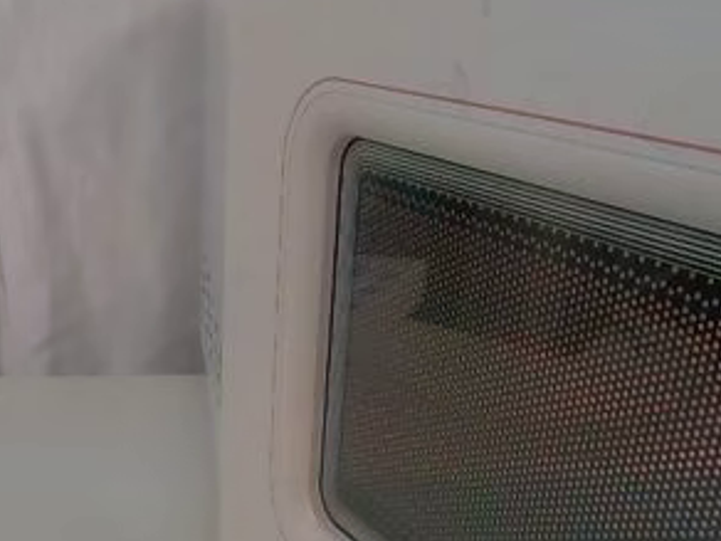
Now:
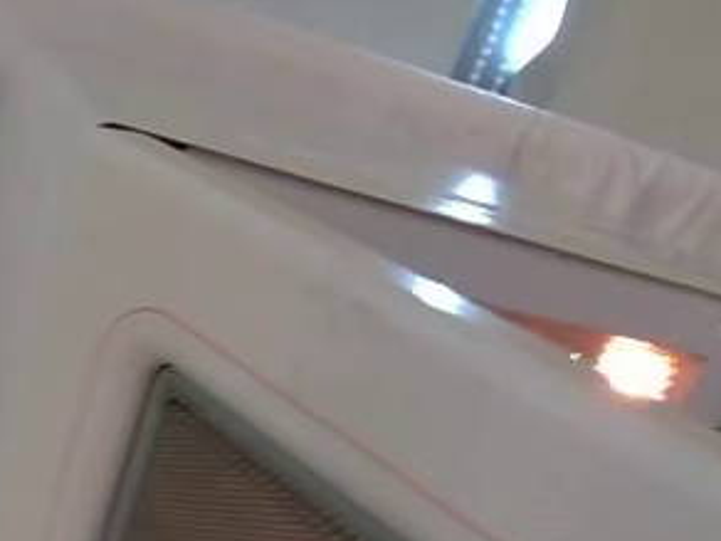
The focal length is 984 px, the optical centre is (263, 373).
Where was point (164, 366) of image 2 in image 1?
[350, 143]
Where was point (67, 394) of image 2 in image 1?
[267, 208]
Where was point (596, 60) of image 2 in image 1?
out of view
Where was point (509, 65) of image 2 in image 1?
out of view
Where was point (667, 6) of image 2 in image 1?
out of view
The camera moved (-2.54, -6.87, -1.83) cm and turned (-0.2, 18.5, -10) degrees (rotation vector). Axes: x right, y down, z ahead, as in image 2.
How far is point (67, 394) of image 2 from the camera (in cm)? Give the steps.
Same point in image 1: (267, 208)
Lens distortion: small
Without the rotation = (267, 208) rotated by (0.2, -18.5, 10) degrees = (-29, 171)
Parallax in y = 171 - 394 = -223 px
Pixels from centre = 171 - 373 = -202 px
Depth = (focal length * move down - pixels from centre * move ahead) / parallax = (984 * (-6.87) - (-202) * (-1.83)) / (-223) = (-6760.08 - 369.66) / (-223) = -7129.74 / (-223) = 32.0 cm
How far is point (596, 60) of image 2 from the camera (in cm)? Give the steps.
Same point in image 1: out of view, so can't triangulate
Depth ≈ 98.2 cm
